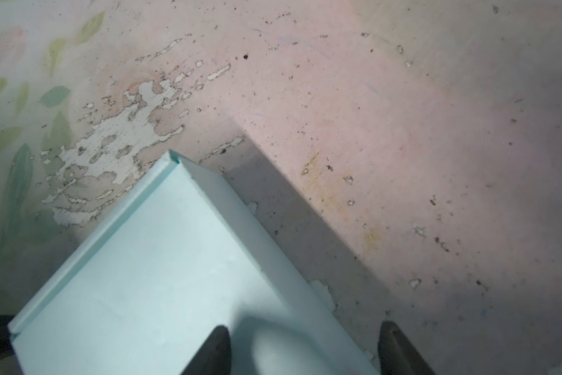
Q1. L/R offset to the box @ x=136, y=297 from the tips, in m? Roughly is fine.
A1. 0.06 m left

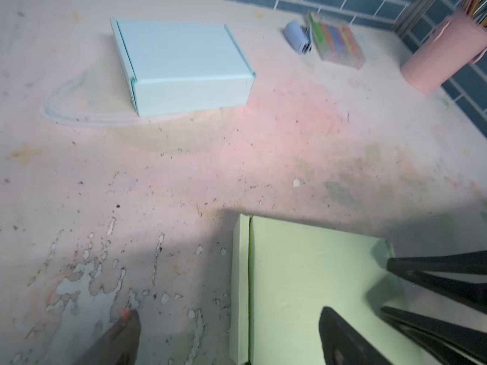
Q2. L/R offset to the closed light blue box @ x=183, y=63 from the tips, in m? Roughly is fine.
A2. 0.05 m left

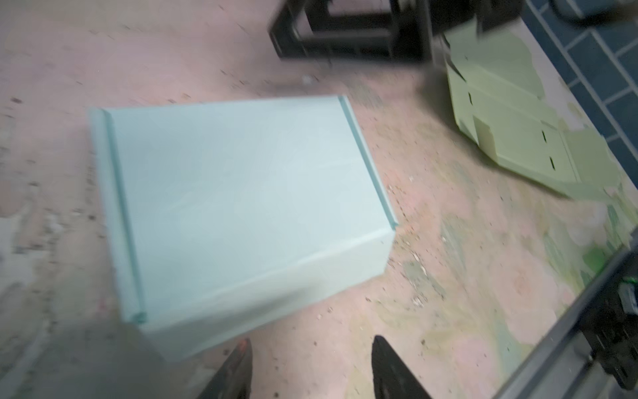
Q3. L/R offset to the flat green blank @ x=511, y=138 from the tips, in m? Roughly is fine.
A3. 0.28 m right

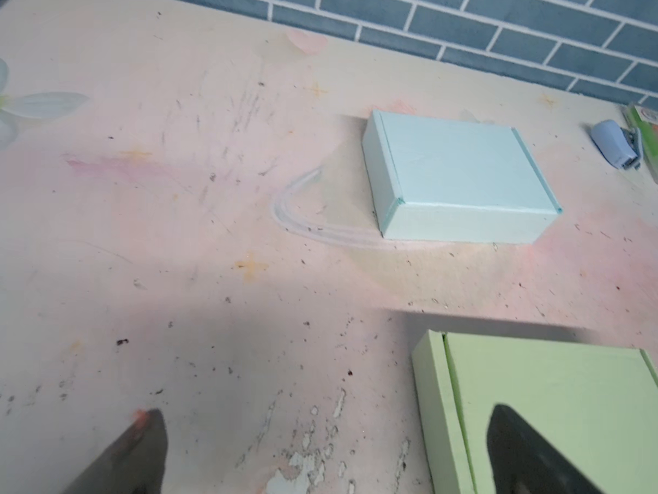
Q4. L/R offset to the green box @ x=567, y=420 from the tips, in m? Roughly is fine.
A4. 0.14 m right

